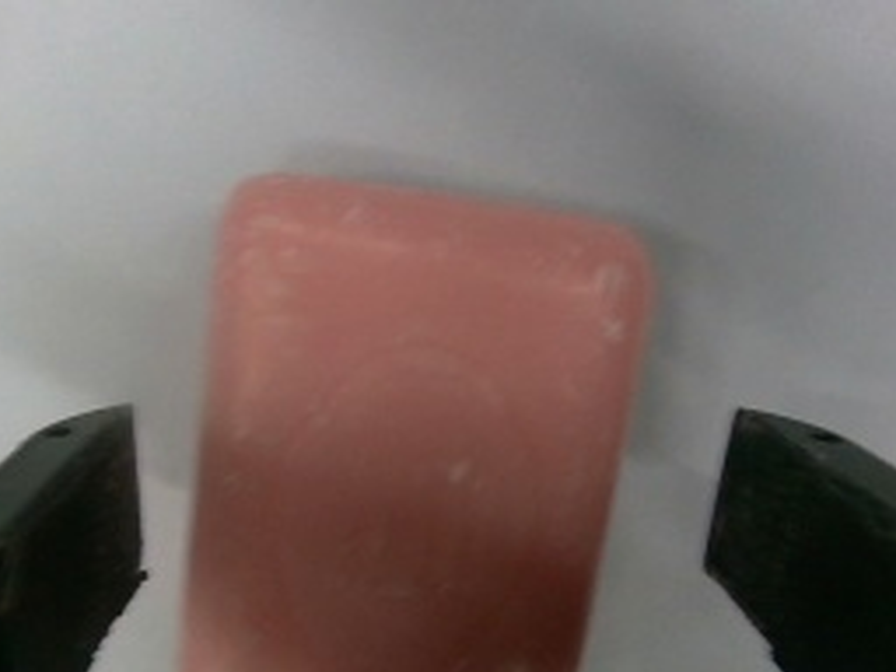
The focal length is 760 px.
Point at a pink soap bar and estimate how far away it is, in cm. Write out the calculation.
Location: (428, 323)
Edge pixels: (200, 462), (602, 520)
Apparent span = sqrt((602 - 200)^2 + (520 - 462)^2) = 406 px
Physical span ≈ 5.0 cm
Depth = focal length * physical span / apparent span = 760 * 5.0 / 406 = 9.4 cm
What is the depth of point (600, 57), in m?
0.11
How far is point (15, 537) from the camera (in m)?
0.06
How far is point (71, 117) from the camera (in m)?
0.11
